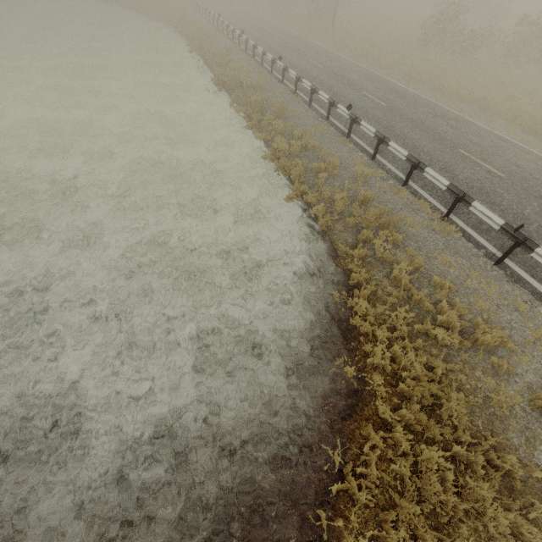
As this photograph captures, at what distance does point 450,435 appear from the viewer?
15.8 ft

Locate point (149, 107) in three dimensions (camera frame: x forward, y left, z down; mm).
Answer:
(15234, 6832, -9212)

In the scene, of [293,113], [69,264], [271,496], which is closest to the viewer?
[271,496]

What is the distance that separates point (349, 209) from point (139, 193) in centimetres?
747

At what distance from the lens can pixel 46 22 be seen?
94.6ft

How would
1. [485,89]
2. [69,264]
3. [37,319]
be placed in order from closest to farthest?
[37,319], [69,264], [485,89]

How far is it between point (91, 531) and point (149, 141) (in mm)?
13372

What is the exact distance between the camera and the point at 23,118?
13.6 metres

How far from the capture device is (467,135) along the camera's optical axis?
1259 cm

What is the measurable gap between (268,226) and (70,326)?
5891mm

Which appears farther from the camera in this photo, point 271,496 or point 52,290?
point 52,290

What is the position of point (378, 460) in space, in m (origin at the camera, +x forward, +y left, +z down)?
(4.63, -1.84, 3.23)

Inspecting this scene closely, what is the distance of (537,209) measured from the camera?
8.88 meters

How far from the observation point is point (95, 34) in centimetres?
2647

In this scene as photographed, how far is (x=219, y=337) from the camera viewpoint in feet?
20.2

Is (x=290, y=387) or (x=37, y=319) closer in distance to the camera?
(x=290, y=387)

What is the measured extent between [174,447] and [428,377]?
4963 millimetres

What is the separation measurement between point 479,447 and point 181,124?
53.6 feet

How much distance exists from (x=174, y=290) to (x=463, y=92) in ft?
67.2

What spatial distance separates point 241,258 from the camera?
785 cm

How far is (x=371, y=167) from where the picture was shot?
10750mm

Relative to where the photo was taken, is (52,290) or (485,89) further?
(485,89)
